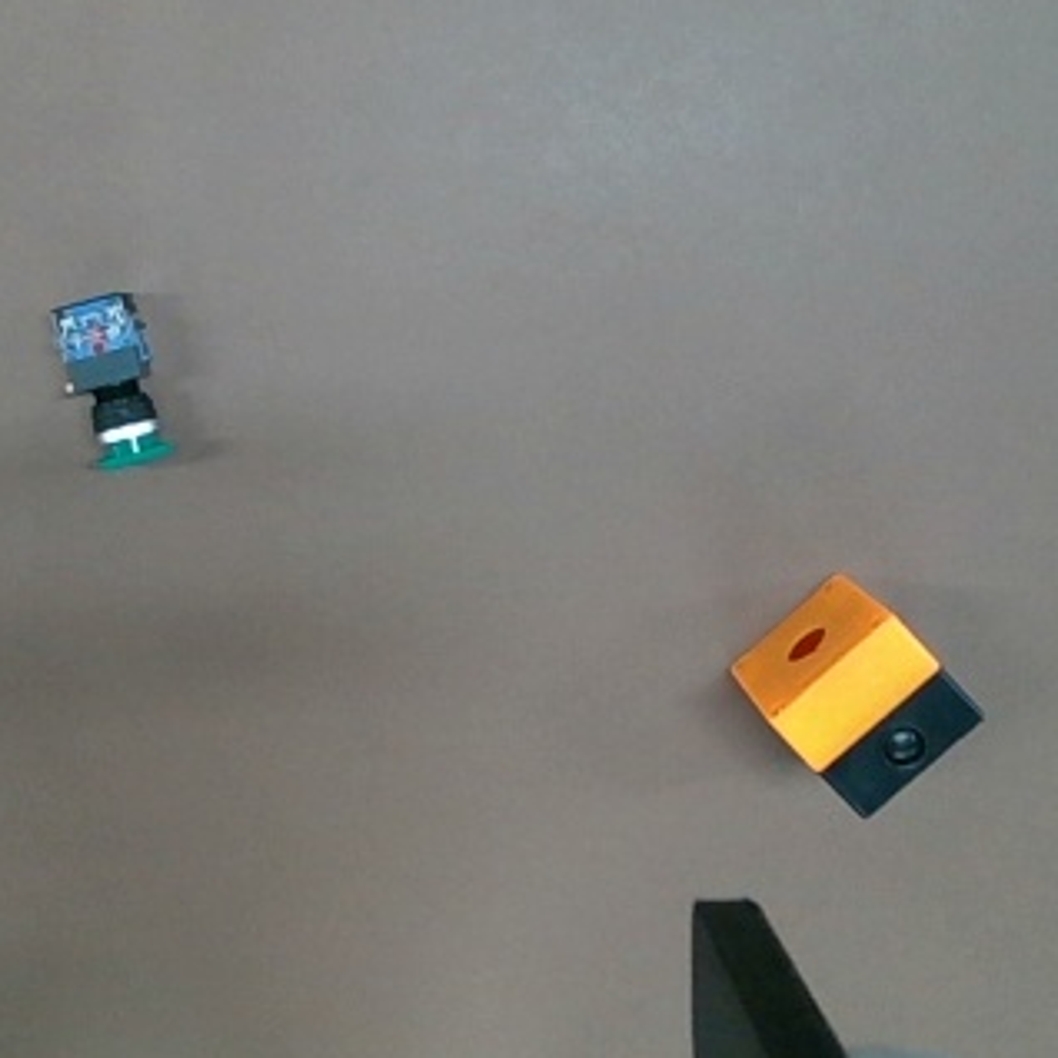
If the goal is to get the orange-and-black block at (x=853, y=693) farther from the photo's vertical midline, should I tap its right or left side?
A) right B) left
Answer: B) left
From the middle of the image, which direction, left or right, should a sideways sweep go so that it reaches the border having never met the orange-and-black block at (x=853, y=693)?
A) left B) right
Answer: A) left
